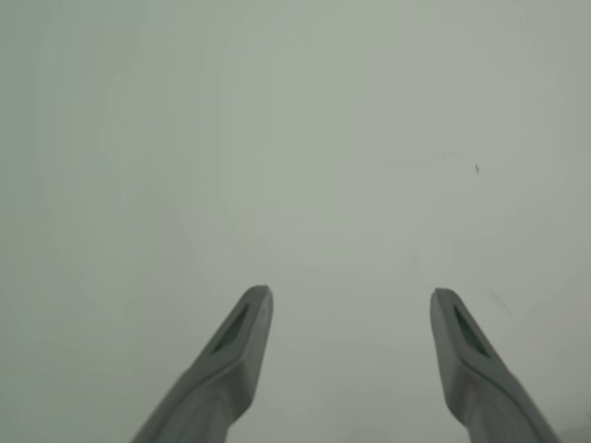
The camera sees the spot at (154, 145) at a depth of 20.2 in.
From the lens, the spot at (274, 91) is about 18.4 in away.
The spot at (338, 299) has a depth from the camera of 19.9 in.
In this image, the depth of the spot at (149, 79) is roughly 19.5 in.
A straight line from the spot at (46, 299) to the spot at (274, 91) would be 16.7 in long.
